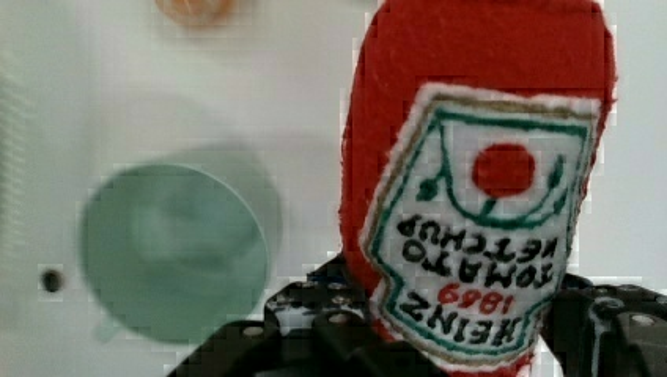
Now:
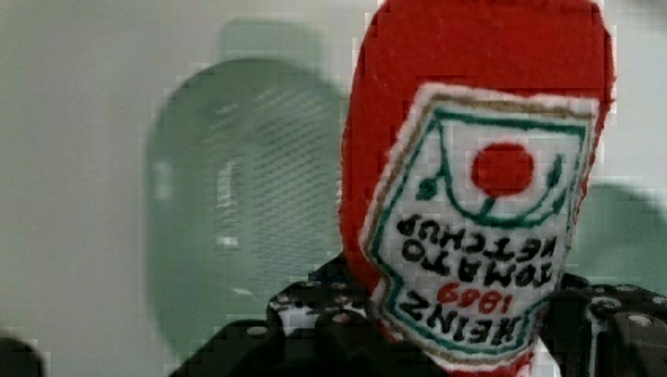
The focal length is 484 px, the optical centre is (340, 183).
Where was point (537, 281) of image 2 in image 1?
on the gripper
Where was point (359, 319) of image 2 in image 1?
on the gripper
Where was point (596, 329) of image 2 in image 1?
on the gripper
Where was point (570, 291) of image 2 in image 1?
on the gripper
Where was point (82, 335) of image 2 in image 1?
out of view
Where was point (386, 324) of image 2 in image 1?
moved
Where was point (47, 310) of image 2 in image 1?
hidden
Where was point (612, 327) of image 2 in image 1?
on the gripper
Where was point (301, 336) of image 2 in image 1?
on the gripper
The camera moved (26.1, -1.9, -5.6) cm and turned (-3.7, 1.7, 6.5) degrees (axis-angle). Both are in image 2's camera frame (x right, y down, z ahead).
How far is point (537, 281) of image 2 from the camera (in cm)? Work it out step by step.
Match in image 1: it moves with the camera, so can't triangulate
Estimated depth ~ 12.2 cm
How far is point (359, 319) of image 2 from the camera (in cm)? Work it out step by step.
Match in image 1: it moves with the camera, so can't triangulate
Estimated depth ~ 11.0 cm
